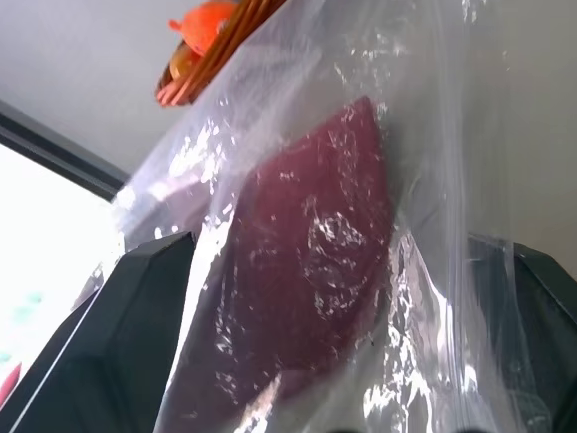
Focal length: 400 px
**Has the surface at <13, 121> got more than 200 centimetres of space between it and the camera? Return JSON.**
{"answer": false}

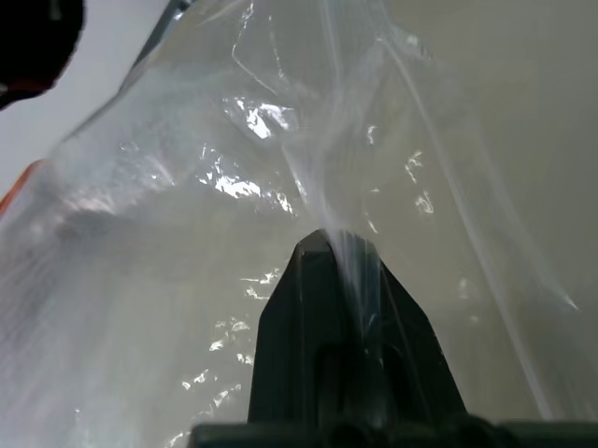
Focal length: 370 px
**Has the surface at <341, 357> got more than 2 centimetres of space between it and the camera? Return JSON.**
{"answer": true}

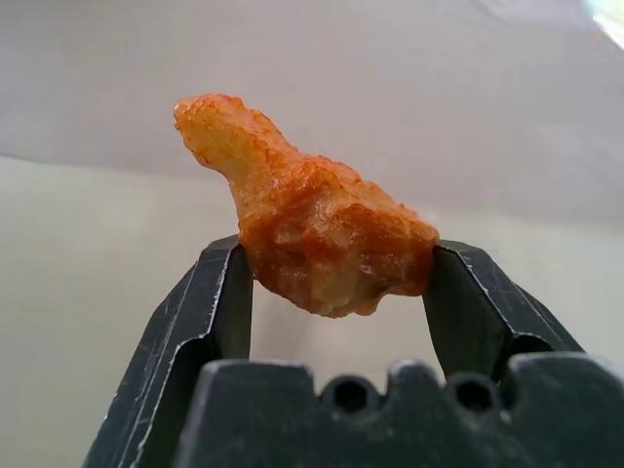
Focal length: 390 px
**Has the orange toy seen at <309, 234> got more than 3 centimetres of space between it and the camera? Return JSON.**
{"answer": true}

